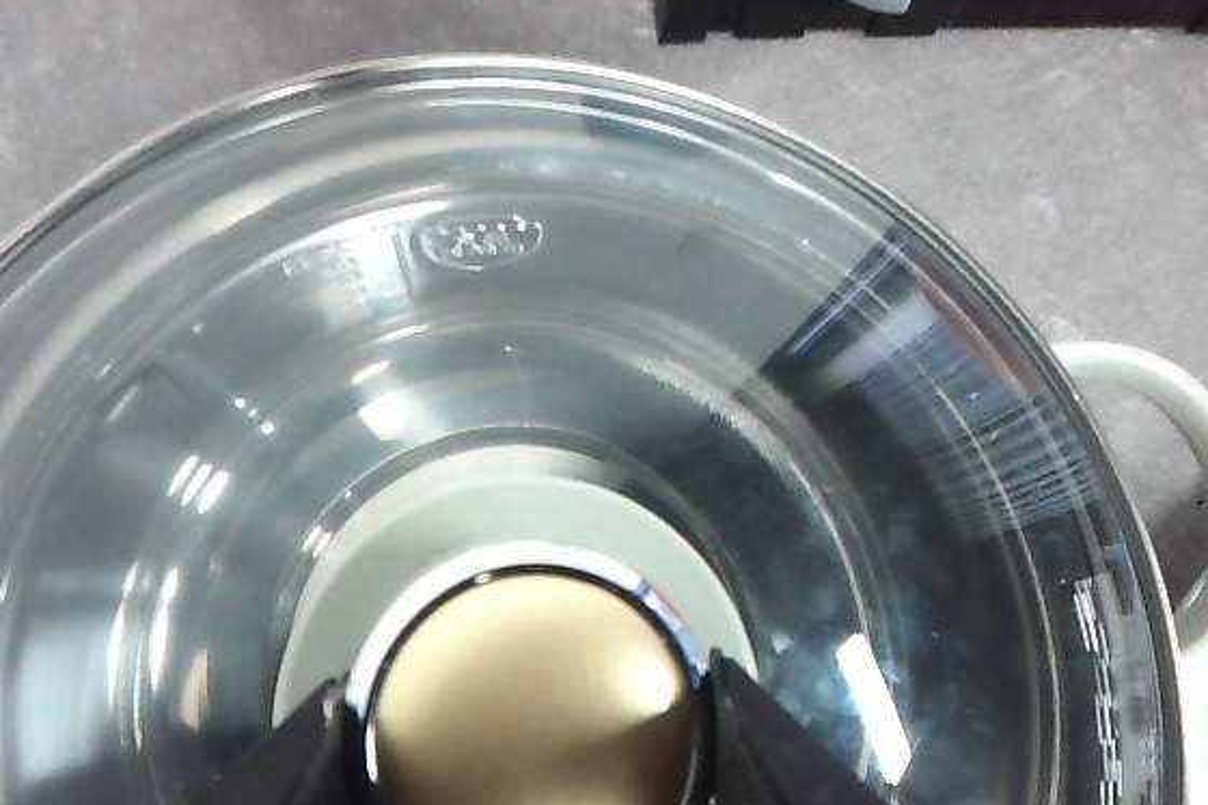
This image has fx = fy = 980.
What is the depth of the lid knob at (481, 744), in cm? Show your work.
Actual span ≈ 4.0 cm
Endpoints: (355, 758), (703, 721)
Span in pixels = √((703 - 355)² + (758 - 721)²) = 350 px
Distance from the camera = focal length × actual span / span in pixels = 980 × 4.0 / 350 = 11.2 cm
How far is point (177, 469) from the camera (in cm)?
19.8
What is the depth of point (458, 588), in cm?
11.4
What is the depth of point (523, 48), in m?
0.343
